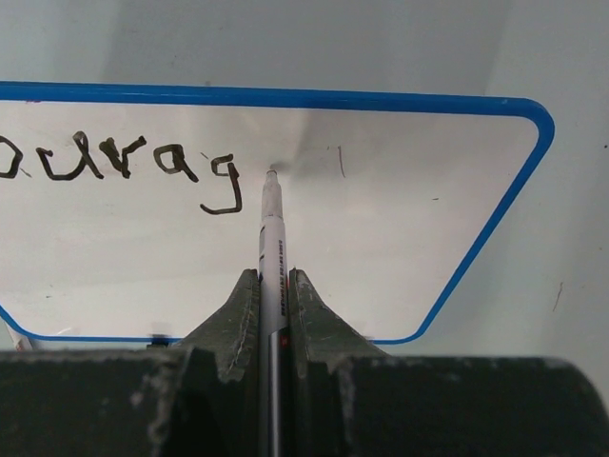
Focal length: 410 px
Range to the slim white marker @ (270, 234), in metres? Close to 0.150 m.
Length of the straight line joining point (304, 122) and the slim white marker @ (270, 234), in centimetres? Estimated: 4.9 cm.
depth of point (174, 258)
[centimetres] The depth is 22.7 cm.
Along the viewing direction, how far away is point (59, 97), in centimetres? Roughly 14.9 cm.
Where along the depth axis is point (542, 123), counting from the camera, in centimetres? 17.4 cm from the camera.
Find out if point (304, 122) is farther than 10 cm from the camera yes
